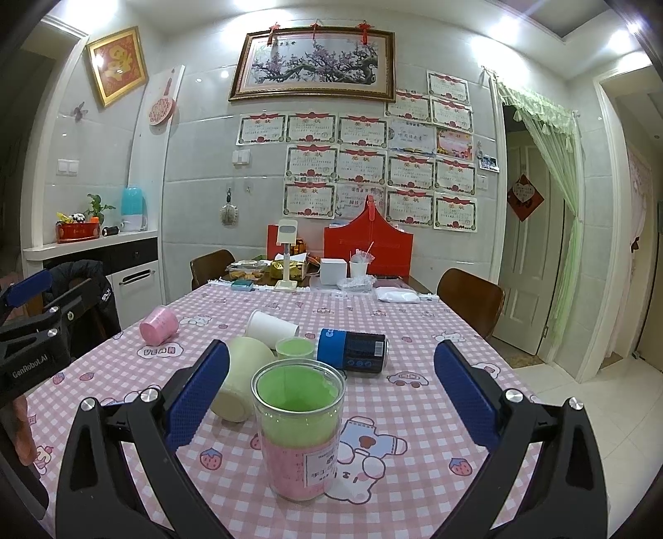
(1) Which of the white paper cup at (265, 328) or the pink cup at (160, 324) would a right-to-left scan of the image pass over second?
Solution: the pink cup
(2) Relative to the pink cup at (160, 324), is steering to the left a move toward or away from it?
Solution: toward
